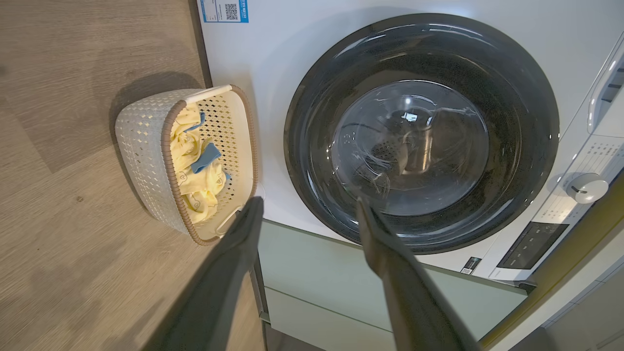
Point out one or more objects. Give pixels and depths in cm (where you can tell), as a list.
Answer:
- control knob (587, 187)
- door (421, 131): 47.3 cm

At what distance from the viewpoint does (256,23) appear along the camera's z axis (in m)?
0.459

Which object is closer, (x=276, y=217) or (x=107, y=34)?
(x=107, y=34)

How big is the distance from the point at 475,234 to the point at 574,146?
226mm

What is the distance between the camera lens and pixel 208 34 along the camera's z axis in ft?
1.659

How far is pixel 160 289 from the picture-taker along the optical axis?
0.564m

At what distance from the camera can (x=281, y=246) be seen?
805mm

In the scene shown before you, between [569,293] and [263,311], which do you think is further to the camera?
[263,311]

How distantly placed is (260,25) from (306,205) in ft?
1.334

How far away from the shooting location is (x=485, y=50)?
13.45 inches

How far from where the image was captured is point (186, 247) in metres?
0.626

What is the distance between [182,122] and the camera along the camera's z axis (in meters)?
0.450

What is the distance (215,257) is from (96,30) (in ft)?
1.575

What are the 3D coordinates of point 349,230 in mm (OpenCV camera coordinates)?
(92, 148, 592)

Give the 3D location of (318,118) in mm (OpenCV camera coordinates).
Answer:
(12, -107, 489)

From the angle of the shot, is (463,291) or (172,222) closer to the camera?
(172,222)

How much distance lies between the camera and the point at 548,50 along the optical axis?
0.331 meters

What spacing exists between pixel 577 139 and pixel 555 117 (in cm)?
7.0
